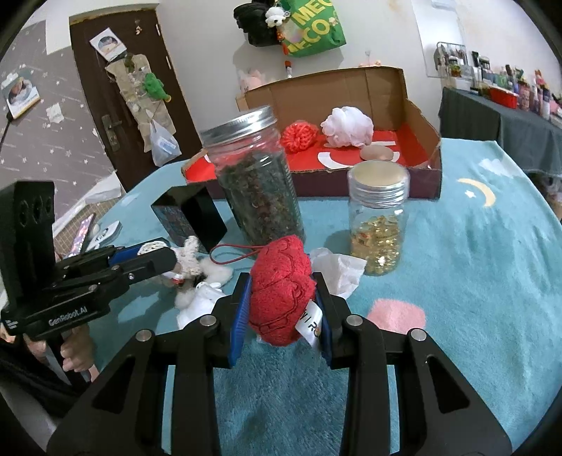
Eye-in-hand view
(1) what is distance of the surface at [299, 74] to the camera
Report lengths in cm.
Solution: 108.9
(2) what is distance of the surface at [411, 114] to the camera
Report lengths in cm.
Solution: 27.8
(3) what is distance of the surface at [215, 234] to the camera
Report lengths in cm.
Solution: 23.8
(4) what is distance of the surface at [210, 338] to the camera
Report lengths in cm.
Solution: 6.9
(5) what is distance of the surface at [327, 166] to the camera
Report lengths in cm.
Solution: 31.1
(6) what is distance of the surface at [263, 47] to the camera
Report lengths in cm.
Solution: 102.5
